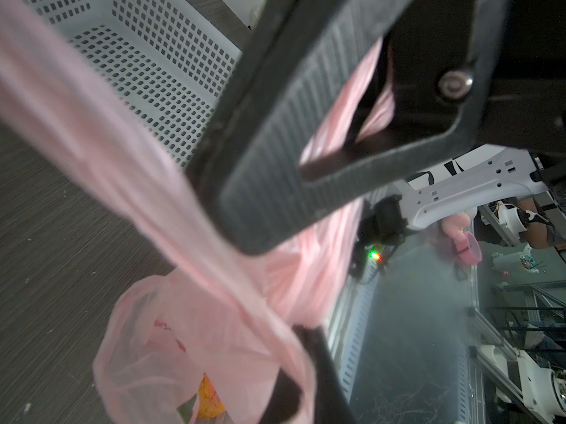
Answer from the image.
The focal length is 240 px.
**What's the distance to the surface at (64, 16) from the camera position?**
36.4 cm

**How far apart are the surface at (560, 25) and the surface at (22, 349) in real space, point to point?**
42.5 cm

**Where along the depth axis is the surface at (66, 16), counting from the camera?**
36.7 cm

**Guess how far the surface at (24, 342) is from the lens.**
26.9 cm

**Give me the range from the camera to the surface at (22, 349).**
26.7 cm

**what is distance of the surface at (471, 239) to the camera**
77.0 cm

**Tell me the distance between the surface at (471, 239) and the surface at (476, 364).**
35.9 cm

